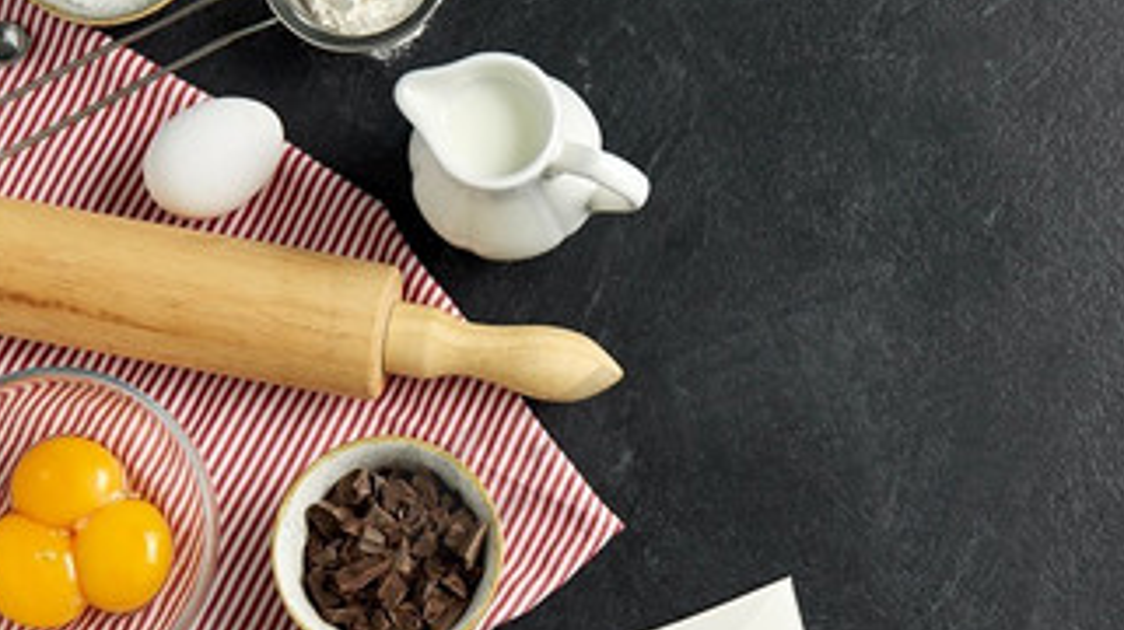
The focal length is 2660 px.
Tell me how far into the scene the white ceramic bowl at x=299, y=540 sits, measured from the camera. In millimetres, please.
About 1035 millimetres.
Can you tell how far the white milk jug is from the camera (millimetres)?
About 991 millimetres.
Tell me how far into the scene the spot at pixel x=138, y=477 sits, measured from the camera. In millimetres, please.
About 1047 millimetres.
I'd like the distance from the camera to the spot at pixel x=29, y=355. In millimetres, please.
About 1057 millimetres.
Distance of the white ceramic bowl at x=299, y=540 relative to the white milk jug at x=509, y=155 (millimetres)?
About 174 millimetres.
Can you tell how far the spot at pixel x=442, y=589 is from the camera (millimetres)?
About 1026 millimetres.
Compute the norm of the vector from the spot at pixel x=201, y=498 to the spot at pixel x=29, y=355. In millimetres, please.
About 93 millimetres.
